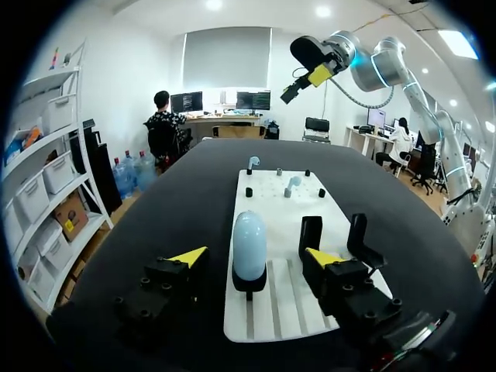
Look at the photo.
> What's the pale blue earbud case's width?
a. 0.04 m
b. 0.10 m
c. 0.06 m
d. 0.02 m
d
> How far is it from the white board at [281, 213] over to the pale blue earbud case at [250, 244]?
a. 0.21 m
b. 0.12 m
b
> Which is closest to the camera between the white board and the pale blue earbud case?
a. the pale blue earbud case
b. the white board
a
